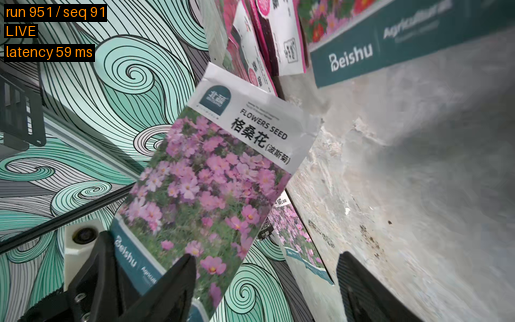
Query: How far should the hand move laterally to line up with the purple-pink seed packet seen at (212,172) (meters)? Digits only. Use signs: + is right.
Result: -0.038
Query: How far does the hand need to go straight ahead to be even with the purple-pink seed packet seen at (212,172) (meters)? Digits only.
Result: 0.057
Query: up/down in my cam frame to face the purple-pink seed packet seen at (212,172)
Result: up
